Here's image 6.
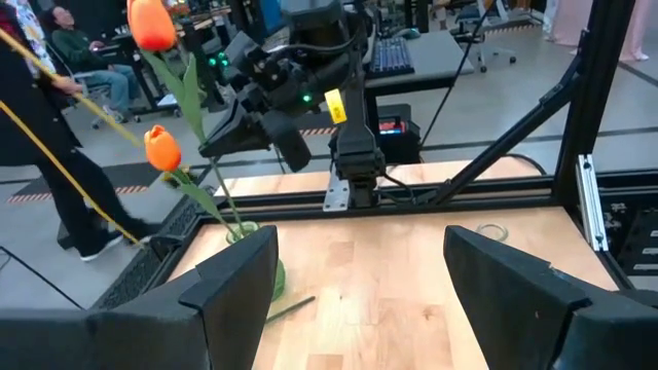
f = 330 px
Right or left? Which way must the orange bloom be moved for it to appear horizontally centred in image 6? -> right
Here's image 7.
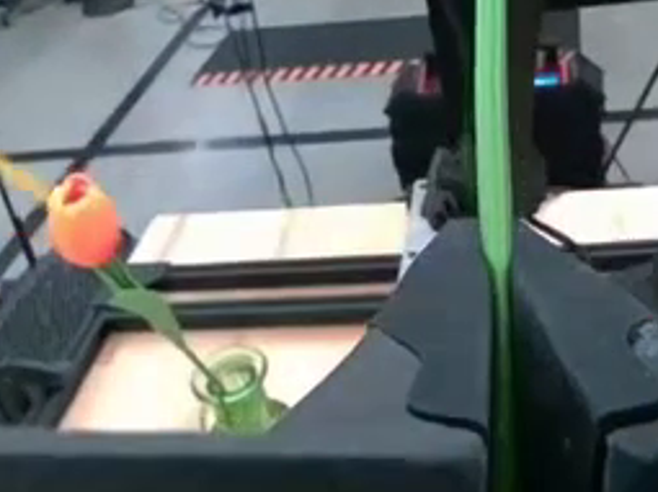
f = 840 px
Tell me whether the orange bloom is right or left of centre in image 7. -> left
